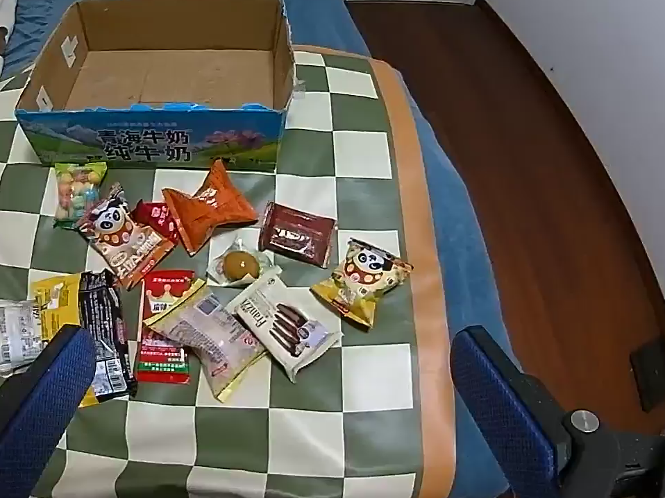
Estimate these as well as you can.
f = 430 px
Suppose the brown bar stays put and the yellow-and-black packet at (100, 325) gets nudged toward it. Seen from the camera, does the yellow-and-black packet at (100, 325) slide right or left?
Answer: right
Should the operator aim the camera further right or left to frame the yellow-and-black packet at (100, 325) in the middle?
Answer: left
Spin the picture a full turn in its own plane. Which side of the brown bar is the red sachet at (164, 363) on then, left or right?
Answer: left
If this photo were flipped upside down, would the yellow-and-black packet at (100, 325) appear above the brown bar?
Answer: yes
